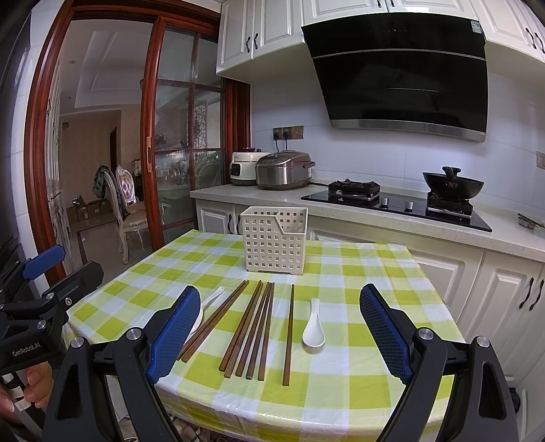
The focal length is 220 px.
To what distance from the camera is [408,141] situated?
40.23 inches

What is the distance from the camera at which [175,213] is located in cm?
145.9

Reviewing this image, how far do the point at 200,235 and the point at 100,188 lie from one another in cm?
192.3

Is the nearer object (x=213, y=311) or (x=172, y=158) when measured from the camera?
(x=213, y=311)

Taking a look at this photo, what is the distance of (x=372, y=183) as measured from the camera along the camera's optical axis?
3.228 ft

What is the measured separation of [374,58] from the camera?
2.516ft

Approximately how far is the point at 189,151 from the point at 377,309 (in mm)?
1609

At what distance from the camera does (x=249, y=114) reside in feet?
5.421

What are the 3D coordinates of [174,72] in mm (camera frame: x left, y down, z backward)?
(687, -1033, -1185)

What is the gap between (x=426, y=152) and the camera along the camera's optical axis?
3.193ft

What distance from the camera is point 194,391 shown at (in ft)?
0.712

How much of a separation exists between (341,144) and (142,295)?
1.293m

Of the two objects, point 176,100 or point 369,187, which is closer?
point 369,187

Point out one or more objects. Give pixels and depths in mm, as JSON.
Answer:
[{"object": "white perforated utensil holder", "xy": [274, 239], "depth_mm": 503}, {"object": "green-and-white checked cloth", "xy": [342, 298], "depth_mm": 421}]

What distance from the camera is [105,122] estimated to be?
3793 mm

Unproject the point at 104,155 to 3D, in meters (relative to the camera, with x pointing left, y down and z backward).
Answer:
(4.078, -1.629, -4.092)

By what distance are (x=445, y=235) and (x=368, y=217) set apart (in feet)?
0.904

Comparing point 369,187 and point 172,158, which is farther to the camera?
point 172,158
